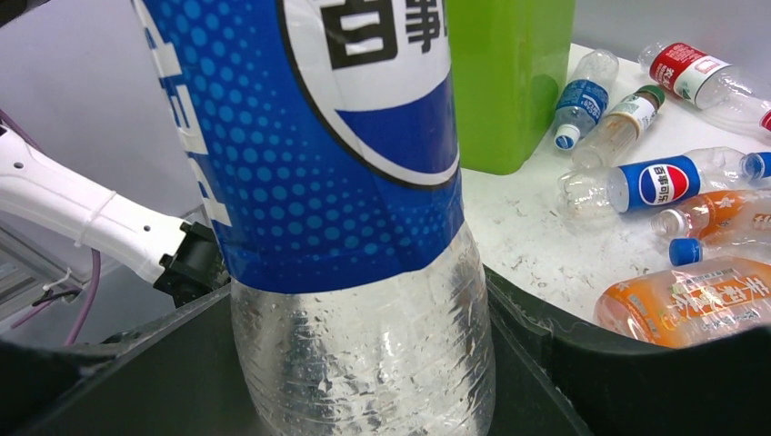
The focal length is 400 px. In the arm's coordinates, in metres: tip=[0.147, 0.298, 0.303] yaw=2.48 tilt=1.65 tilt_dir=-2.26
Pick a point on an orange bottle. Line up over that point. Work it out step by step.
Orange bottle: pixel (678, 308)
Where the gripper would land: below the image
Gap right in the image ≈ 0.199 m
Gap up in the image ≈ 0.085 m
Image right, in the arm's axes = (cos(yaw), sin(yaw)) = (cos(2.48), sin(2.48)) = (-0.789, 0.614)
Image up, in the arm's axes = (-sin(yaw), cos(yaw)) = (-0.614, -0.789)
Move = gap right · image right + gap up · image up = 0.199 · (-0.789, 0.614) + 0.085 · (-0.614, -0.789) = (-0.209, 0.055) m
New position = tip + move = (0.147, 0.298) + (-0.209, 0.055) = (-0.062, 0.353) m
Distance to move = √((-0.209)² + 0.055²) = 0.216 m
Lined up to begin with (within 0.02 m)? 0.216 ≥ 0.02, so no
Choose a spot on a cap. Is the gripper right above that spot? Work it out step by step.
Cap: pixel (684, 247)
Where the gripper would land: below the image
Gap right in the image ≈ 0.247 m
Gap up in the image ≈ 0.162 m
Image right, in the arm's axes = (cos(yaw), sin(yaw)) = (cos(2.48), sin(2.48)) = (-0.789, 0.614)
Image up, in the arm's axes = (-sin(yaw), cos(yaw)) = (-0.614, -0.789)
Move = gap right · image right + gap up · image up = 0.247 · (-0.789, 0.614) + 0.162 · (-0.614, -0.789) = (-0.294, 0.024) m
New position = tip + move = (0.147, 0.298) + (-0.294, 0.024) = (-0.147, 0.322) m
Distance to move = √((-0.294)² + 0.024²) = 0.295 m
Lined up (within 0.02 m)? 0.295 ≥ 0.02, so no
